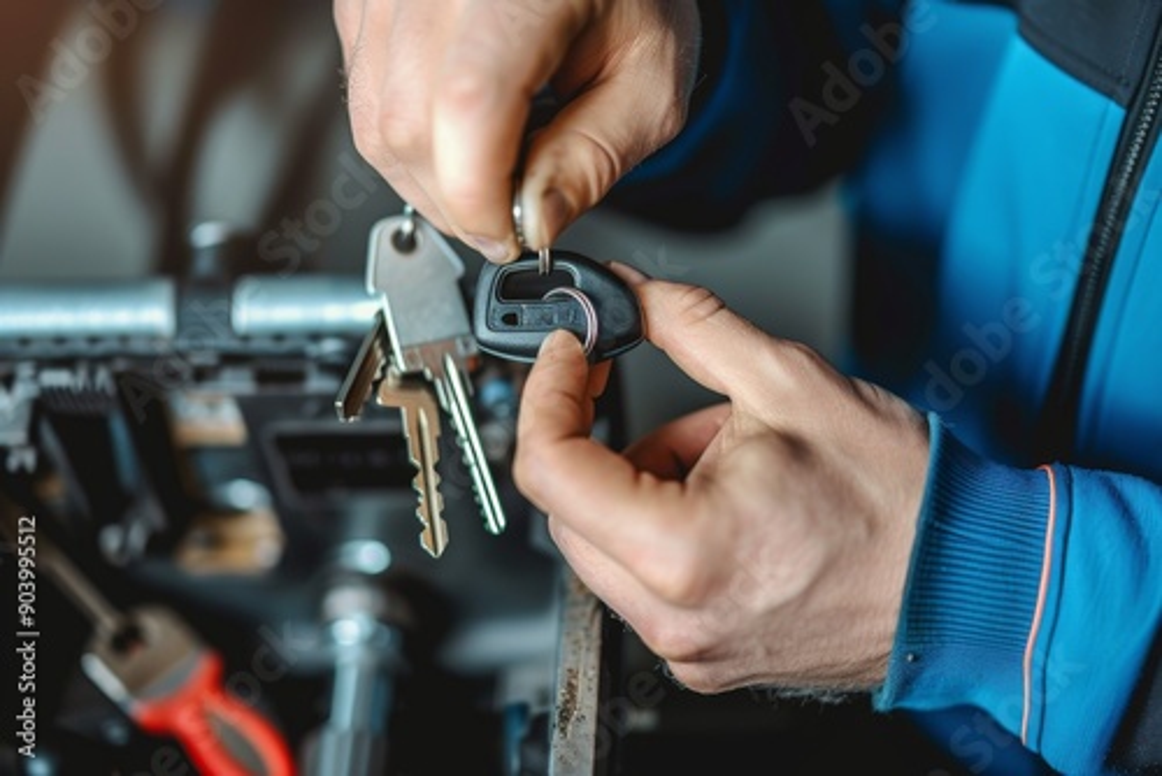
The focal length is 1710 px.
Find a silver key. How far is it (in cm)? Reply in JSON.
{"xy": [433, 333], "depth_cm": 46.8}
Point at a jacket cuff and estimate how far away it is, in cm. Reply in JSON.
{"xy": [970, 586], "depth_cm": 43.9}
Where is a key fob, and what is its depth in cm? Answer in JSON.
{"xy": [554, 307], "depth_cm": 46.2}
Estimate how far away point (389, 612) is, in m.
0.543
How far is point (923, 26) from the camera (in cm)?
60.2
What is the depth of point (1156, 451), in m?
0.526
